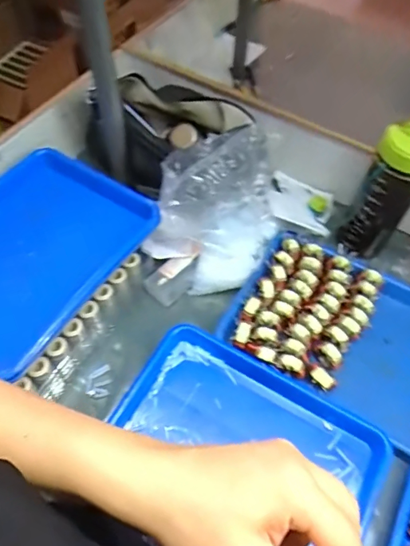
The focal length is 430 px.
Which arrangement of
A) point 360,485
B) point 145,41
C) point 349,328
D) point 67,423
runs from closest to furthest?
point 67,423 < point 360,485 < point 349,328 < point 145,41

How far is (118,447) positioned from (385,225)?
0.567 m

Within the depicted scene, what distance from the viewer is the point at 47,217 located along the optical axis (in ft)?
2.176

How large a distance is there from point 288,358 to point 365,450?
14.7 centimetres

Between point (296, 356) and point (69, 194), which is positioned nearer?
point (296, 356)

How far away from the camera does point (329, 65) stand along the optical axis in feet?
3.338

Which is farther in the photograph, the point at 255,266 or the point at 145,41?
the point at 145,41

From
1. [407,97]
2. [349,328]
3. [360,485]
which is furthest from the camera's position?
[407,97]

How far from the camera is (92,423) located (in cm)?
27.4

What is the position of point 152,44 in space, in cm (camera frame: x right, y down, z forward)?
(-9.7, -41.8, 79.5)

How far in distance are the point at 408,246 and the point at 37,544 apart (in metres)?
0.682

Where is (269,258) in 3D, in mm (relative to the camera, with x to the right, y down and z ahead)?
(101, -23, 680)

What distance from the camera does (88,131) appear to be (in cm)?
77.5

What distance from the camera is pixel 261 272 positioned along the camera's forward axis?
26.66 inches

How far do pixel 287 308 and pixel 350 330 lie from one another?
0.094 meters

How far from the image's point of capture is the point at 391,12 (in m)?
1.722

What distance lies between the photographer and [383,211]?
0.642 meters

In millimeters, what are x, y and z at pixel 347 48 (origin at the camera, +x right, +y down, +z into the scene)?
(338, -530, 1026)

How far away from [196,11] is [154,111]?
25.4 centimetres

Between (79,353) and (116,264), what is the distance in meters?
0.135

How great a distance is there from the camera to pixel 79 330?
1.965 ft

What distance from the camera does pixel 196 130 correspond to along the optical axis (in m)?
0.710

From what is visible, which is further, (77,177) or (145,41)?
(145,41)
